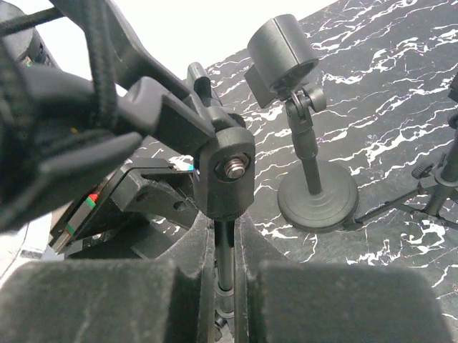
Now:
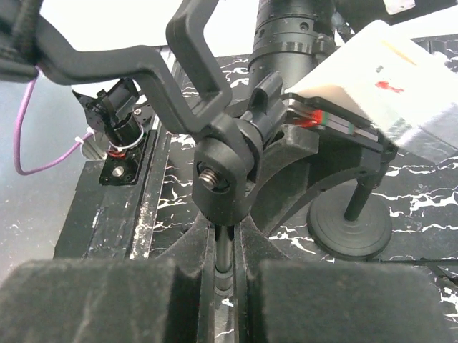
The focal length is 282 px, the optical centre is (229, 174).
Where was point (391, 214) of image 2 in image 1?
[353, 173]
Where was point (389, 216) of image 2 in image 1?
[351, 176]
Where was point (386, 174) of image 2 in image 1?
[336, 138]
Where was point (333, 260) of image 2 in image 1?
[315, 237]
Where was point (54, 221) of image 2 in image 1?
hidden
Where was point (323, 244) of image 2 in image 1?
[301, 225]
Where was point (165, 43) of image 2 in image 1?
hidden
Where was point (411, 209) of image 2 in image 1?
[369, 160]
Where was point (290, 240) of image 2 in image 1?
[271, 234]
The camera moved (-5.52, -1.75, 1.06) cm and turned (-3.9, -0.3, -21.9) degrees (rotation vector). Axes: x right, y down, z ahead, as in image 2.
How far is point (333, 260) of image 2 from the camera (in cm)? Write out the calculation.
Same point in image 1: (315, 237)
Lens distortion: small
Without the rotation = (315, 237) rotated by (3.9, 0.3, 21.9) degrees = (289, 245)
Disparity in x = 289 − 333 = -44 px
Pixels from centre = 289 − 229 = 60 px
Depth = (focal length × move right − pixels from centre × move ahead) ÷ disparity = (282 × (-5.52) − 60 × 1.06) ÷ (-44) = (-1556.64 − 63.6) ÷ (-44) = -1620.24 ÷ (-44) = 36.8 cm
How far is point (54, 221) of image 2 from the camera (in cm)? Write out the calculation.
Same point in image 1: hidden, so can't triangulate
Depth by eye ≈ 45.9 cm
